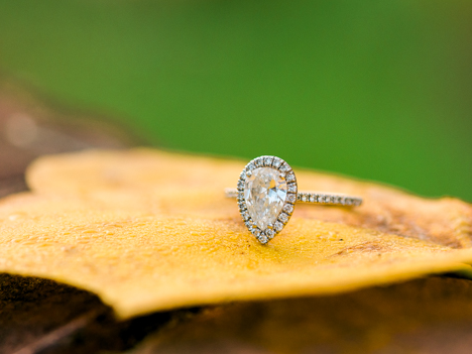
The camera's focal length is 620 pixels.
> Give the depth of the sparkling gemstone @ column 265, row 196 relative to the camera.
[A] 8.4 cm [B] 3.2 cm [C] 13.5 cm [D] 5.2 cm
[A]
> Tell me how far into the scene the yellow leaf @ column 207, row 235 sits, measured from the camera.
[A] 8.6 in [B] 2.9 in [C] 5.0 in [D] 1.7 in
[B]
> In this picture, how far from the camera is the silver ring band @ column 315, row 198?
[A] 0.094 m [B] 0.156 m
[A]
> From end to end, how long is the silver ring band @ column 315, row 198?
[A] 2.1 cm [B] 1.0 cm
[A]
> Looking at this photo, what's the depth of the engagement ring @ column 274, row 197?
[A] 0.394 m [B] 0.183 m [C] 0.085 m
[C]
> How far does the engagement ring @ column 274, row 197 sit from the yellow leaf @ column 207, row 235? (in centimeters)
1.5 cm
